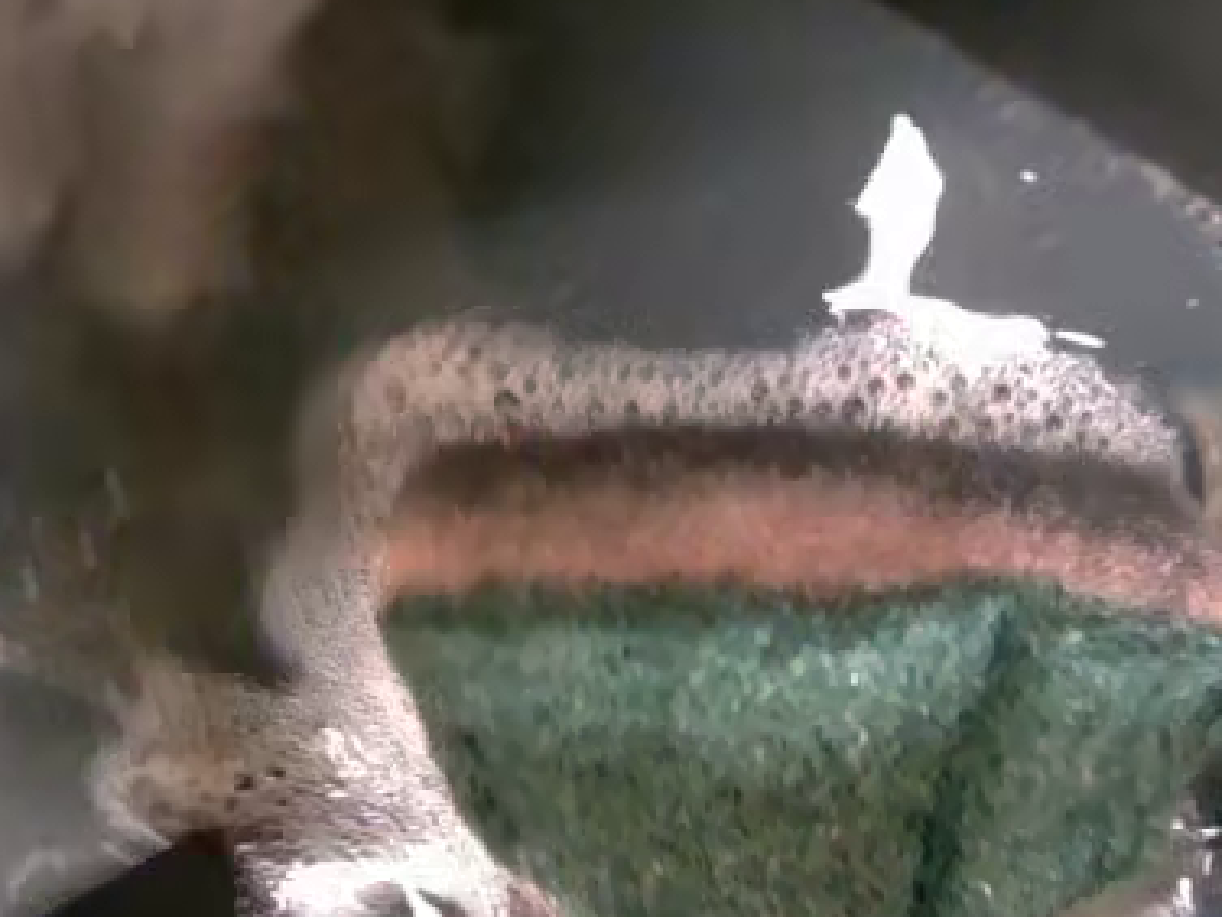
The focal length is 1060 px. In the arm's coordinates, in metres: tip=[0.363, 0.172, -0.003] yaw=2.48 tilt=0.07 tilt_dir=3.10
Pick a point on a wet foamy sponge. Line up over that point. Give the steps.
Wet foamy sponge: at (804, 743)
Spot straight below the gripper: (747, 856)
Gap right in the picture ≈ 0.003 m
Gap up in the picture ≈ 0.025 m
Picture right, in the arm's axes = (cos(yaw), sin(yaw)) = (cos(2.48), sin(2.48)) = (-0.789, 0.614)
Picture up, in the arm's axes = (-sin(yaw), cos(yaw)) = (-0.614, -0.789)
Move = gap right × picture right + gap up × picture up = 0.003 × (-0.789, 0.614) + 0.025 × (-0.614, -0.789) = (-0.018, -0.018) m
Target = tip + move = (0.363, 0.172) + (-0.018, -0.018) = (0.345, 0.154) m
Length of the move = √((-0.018)² + (-0.018)²) = 0.025 m
Lined up to begin with (within 0.02 m)? 0.025 ≥ 0.02, so no
